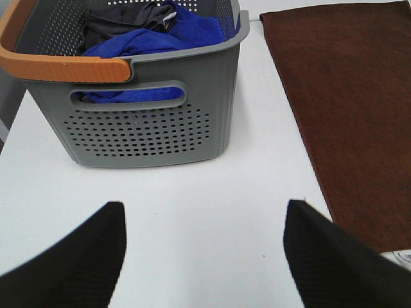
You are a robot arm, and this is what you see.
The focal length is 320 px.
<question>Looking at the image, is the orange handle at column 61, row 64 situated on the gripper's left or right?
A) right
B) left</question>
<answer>B</answer>
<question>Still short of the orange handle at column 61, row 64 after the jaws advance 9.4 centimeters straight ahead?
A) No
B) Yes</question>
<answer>B</answer>
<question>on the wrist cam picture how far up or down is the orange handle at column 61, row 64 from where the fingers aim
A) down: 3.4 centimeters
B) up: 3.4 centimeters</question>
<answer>B</answer>
